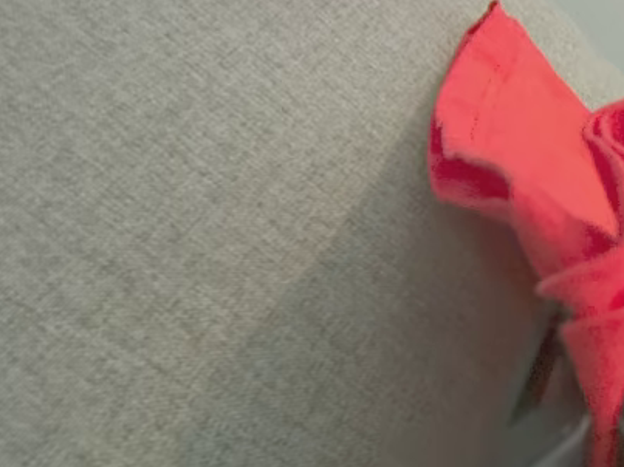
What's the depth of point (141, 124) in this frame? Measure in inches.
7.2 inches
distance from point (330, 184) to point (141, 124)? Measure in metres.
0.044 metres
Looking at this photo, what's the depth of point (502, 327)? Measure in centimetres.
20.4 centimetres
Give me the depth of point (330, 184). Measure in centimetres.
19.9 centimetres
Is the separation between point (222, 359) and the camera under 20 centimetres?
yep
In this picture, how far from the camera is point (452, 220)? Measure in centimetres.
21.5 centimetres
